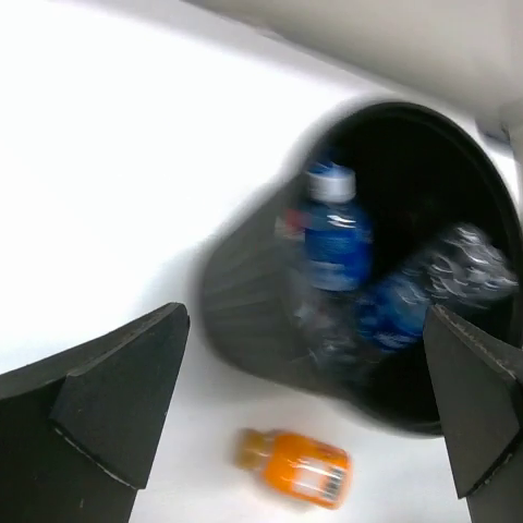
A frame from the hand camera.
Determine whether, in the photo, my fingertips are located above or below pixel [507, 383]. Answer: above
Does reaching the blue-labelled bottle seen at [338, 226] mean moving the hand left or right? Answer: right
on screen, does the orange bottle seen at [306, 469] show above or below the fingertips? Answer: below
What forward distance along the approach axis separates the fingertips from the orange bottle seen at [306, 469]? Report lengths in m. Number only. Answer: 0.035
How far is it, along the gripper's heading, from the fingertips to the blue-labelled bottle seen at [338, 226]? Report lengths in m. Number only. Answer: 0.184
